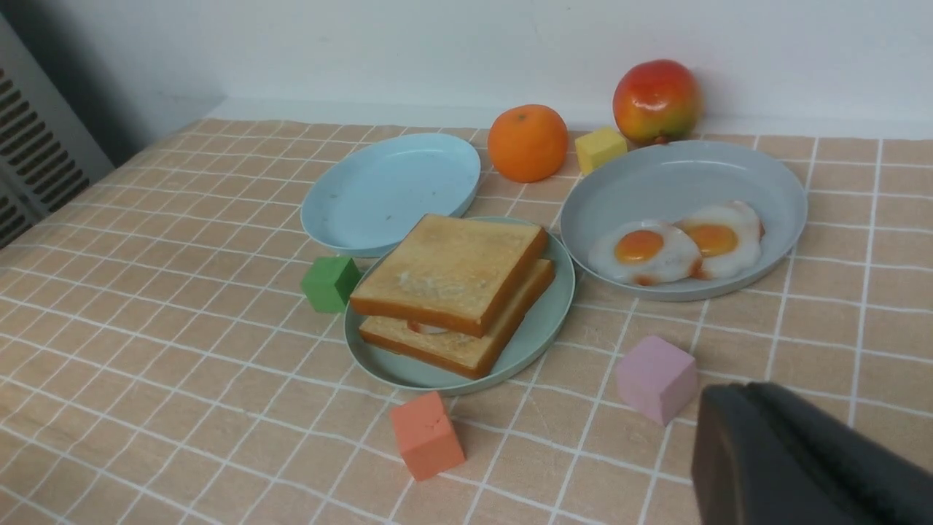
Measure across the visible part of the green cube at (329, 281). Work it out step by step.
True span ≈ 5.2 cm
Edges: (315, 309), (343, 256)
Span in pixels = √((343 − 315)² + (309 − 256)²) = 60 px
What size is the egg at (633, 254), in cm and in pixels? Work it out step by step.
True span ≈ 8.1 cm
Edges: (588, 261), (696, 245)
Span in pixels = √((696 − 588)² + (261 − 245)²) = 109 px
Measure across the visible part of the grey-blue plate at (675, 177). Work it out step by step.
True span ≈ 18.5 cm
Edges: (559, 220), (806, 220)
Span in pixels = 806 − 559 = 247 px
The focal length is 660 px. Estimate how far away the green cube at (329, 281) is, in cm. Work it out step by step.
Distance = focal length × true span ÷ span in pixels = 660 × 5.2 ÷ 60 = 57.2 cm
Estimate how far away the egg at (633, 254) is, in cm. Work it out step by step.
Distance = focal length × true span ÷ span in pixels = 660 × 8.1 ÷ 109 = 49.0 cm
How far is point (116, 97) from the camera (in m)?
1.137
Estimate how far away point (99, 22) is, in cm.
100.9
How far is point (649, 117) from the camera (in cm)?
58.0
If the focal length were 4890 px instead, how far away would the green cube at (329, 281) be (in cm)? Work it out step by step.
Distance = focal length × true span ÷ span in pixels = 4890 × 5.2 ÷ 60 = 423.8 cm
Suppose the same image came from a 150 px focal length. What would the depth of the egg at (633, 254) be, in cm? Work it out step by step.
Distance = focal length × true span ÷ span in pixels = 150 × 8.1 ÷ 109 = 11.1 cm
